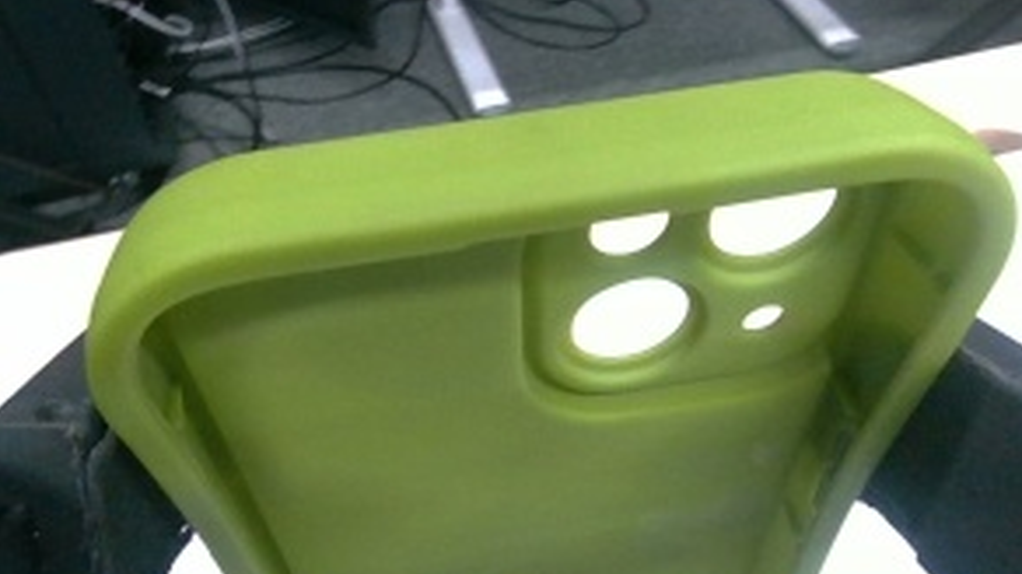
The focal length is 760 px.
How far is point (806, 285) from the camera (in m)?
0.079
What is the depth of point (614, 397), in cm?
8.5
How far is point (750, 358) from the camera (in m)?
0.084
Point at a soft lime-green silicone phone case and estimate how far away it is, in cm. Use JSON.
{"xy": [540, 421], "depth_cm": 8.3}
